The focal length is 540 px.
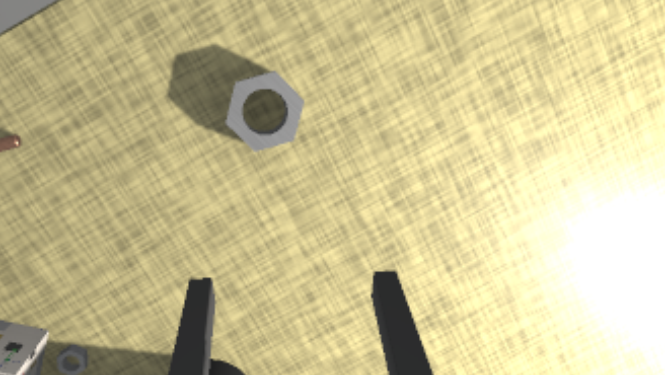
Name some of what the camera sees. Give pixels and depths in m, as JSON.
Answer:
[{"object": "nut", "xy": [282, 130], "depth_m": 0.293}]

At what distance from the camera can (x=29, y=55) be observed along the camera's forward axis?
28.0 cm

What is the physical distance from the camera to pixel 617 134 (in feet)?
1.15

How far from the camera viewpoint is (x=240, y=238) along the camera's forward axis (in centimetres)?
32.2

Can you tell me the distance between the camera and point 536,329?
1.213 feet

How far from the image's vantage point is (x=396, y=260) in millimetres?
342

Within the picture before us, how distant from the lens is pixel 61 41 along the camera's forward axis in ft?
0.93

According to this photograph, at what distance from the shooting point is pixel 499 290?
0.36m

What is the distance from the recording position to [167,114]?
0.983ft

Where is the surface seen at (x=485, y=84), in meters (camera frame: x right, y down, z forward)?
(0.088, -0.060, 0.328)

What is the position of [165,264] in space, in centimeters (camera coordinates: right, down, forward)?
(-10.3, 4.7, 31.7)
